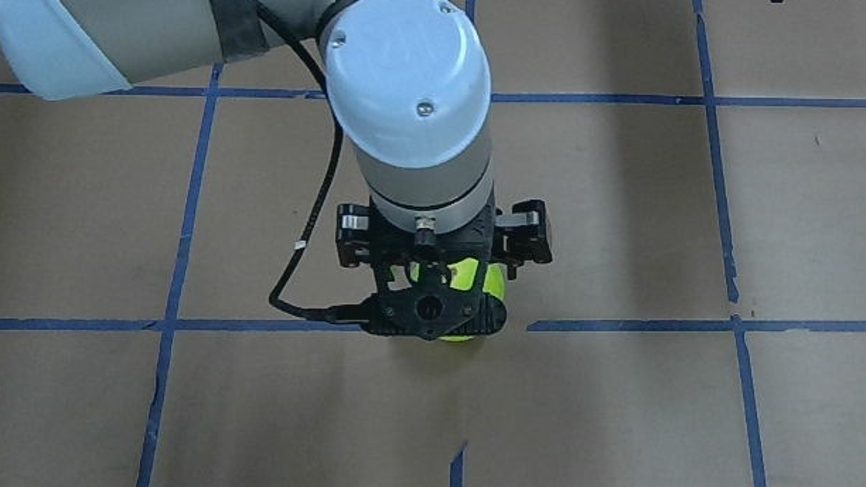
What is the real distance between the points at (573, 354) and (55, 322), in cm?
44.1
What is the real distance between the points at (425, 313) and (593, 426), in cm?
28.7
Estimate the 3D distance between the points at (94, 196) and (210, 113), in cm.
12.8
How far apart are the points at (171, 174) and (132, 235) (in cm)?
6.7
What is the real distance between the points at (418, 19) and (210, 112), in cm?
54.6
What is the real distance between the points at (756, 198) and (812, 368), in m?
0.170
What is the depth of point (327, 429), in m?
0.801
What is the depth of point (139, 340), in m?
0.833
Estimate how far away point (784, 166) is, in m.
0.946
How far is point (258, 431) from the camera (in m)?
0.802
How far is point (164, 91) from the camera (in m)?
0.952
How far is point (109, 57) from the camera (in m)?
0.494
